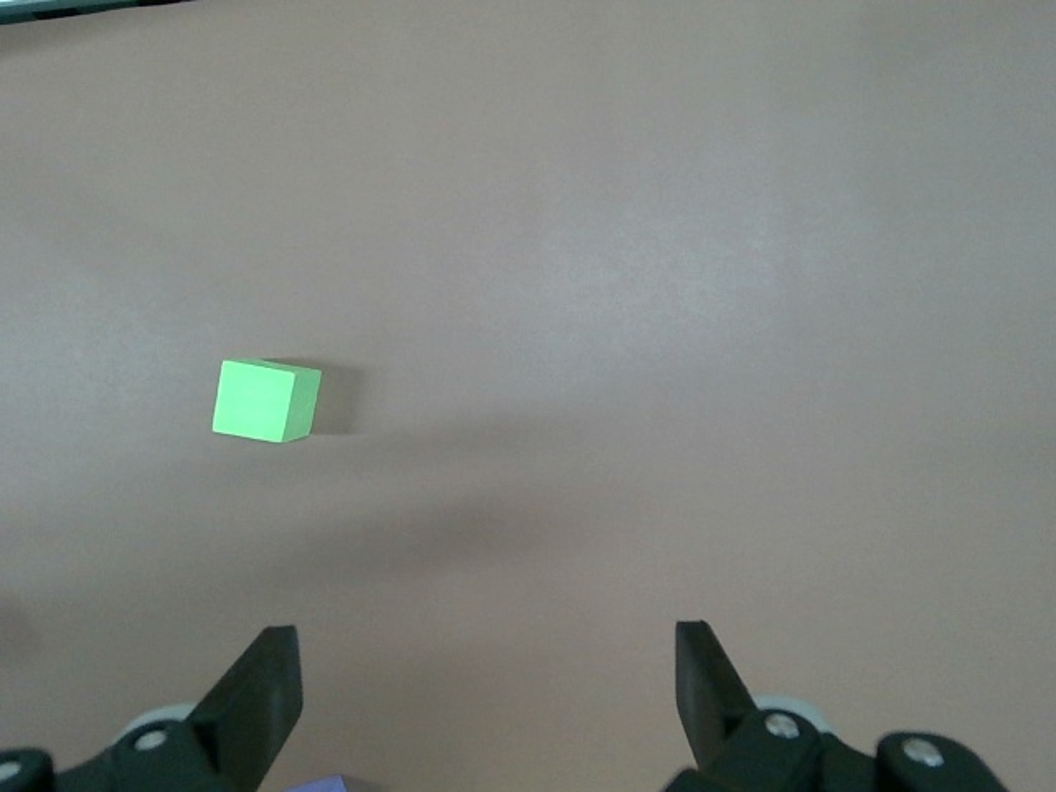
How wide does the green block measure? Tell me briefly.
Approximately 7.8 cm.
